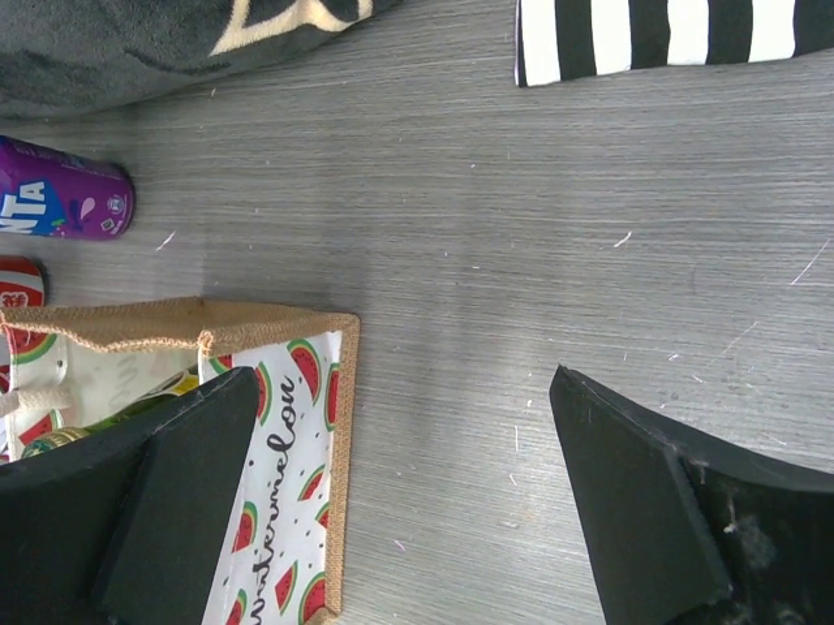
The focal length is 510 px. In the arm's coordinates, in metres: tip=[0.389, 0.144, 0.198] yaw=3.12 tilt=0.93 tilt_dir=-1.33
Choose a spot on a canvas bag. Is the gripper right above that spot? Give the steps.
Canvas bag: at (279, 563)
Spot straight below the gripper: (506, 350)
Offset right in the picture: about -0.126 m
Offset up in the picture: about -0.127 m
Picture right, in the arm's axes = (cos(yaw), sin(yaw)) = (cos(3.12), sin(3.12)) = (-1.000, 0.022)
Picture up, in the arm's axes = (-sin(yaw), cos(yaw)) = (-0.022, -1.000)
Move = offset right * picture right + offset up * picture up = -0.126 * (-1.000, 0.022) + (-0.127) * (-0.022, -1.000) = (0.129, 0.124) m
New position = tip + move = (0.389, 0.144) + (0.129, 0.124) = (0.518, 0.268) m
Distance to move = sqrt(0.129^2 + 0.124^2) = 0.179 m
Lined up (within 0.02 m)? 0.179 >= 0.02, so no
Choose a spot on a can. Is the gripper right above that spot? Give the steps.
Can: at (56, 194)
Spot straight below the gripper: (506, 350)
Offset right in the picture: about -0.301 m
Offset up in the picture: about 0.109 m
Picture right, in the arm's axes = (cos(yaw), sin(yaw)) = (cos(3.12), sin(3.12)) = (-1.000, 0.022)
Picture up, in the arm's axes = (-sin(yaw), cos(yaw)) = (-0.022, -1.000)
Move = offset right * picture right + offset up * picture up = -0.301 * (-1.000, 0.022) + 0.109 * (-0.022, -1.000) = (0.299, -0.116) m
New position = tip + move = (0.389, 0.144) + (0.299, -0.116) = (0.688, 0.028) m
Distance to move = sqrt(0.299^2 + (-0.116)^2) = 0.321 m
Lined up (within 0.02 m)? 0.321 >= 0.02, so no
